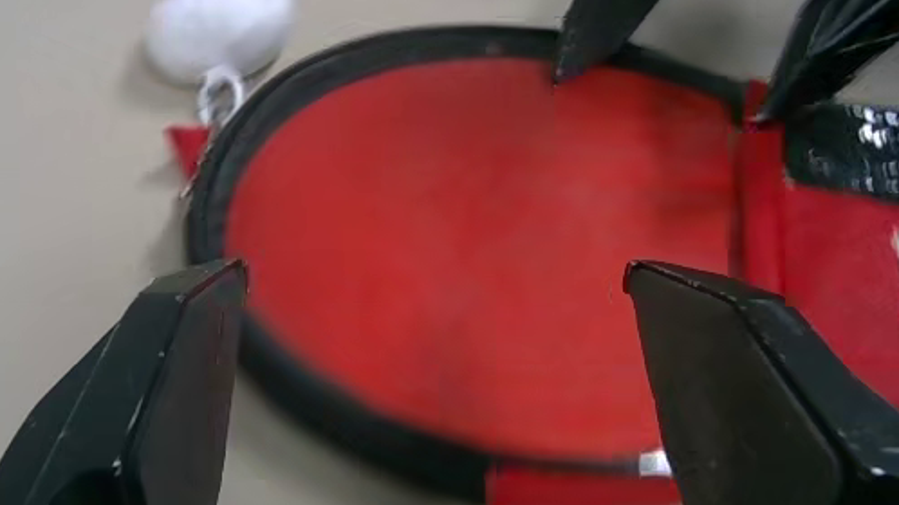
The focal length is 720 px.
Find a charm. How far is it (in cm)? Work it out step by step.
Location: (222, 2)
Opposite edges: (152, 3), (294, 11)
Span in pixels = sqrt((294 - 152)^2 + (11 - 3)^2) = 142 px
Real span: about 5.2 cm
Depth = focal length * real span / span in pixels = 720 * 5.2 / 142 = 26.4 cm
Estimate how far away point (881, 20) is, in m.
0.178
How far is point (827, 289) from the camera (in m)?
0.173
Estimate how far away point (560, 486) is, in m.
0.155
